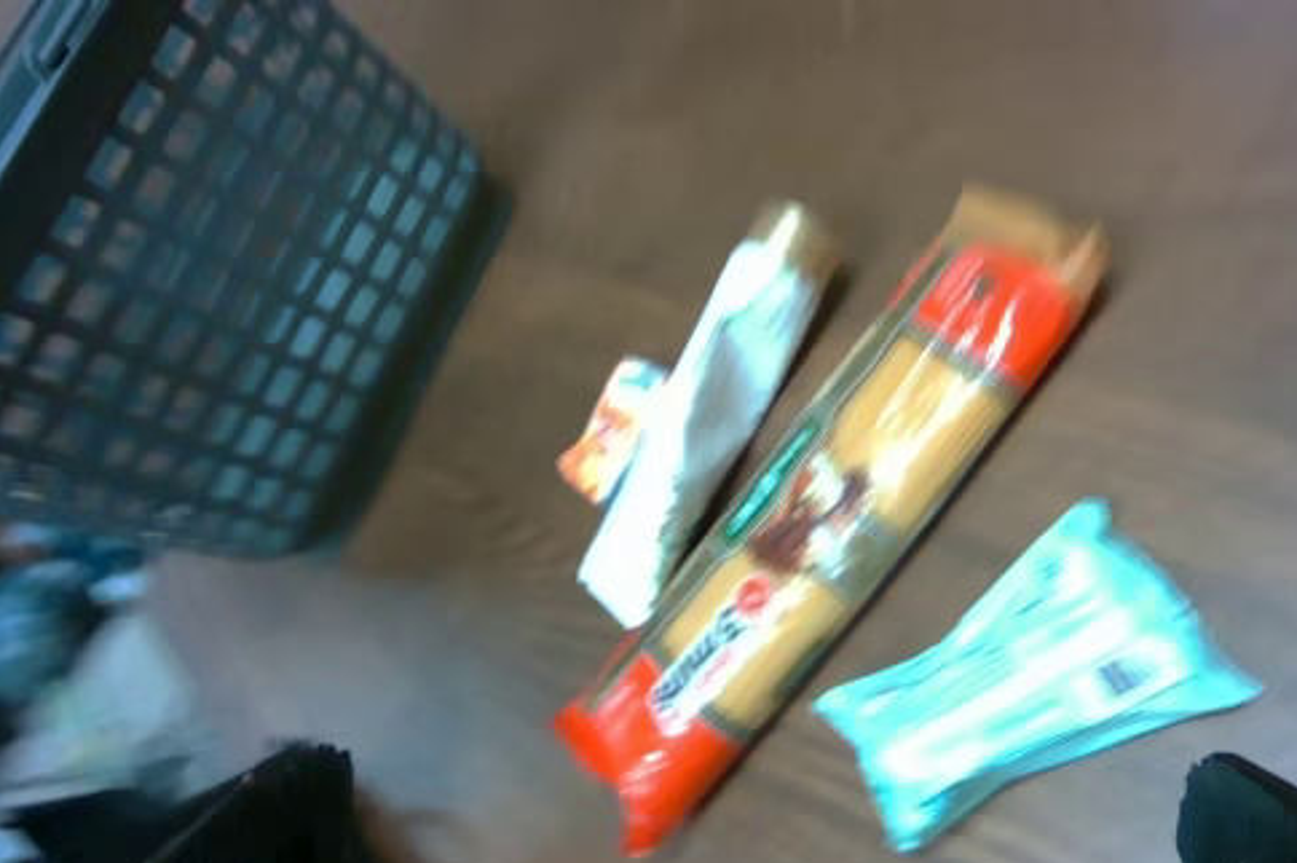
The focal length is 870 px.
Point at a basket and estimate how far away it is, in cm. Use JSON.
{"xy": [207, 223], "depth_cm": 51.4}
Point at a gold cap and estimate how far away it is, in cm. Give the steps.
Pixel: (789, 229)
Edges: (759, 212), (837, 260)
Span in the image = √((837 - 759)² + (260 - 212)²) = 92 px
Actual span ≈ 4.4 cm
Distance from the camera = focal length · actual span / span in the image = 870 · 4.4 / 92 = 41.6 cm
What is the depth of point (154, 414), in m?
0.520
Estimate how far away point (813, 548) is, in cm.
35.8
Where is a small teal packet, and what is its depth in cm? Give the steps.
Pixel: (1075, 660)
Edges: (880, 814), (1178, 591)
Span in the image = √((1178 - 880)² + (814 - 591)²) = 372 px
Actual span ≈ 12.9 cm
Distance from the camera = focal length · actual span / span in the image = 870 · 12.9 / 372 = 30.2 cm
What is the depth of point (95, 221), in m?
0.471
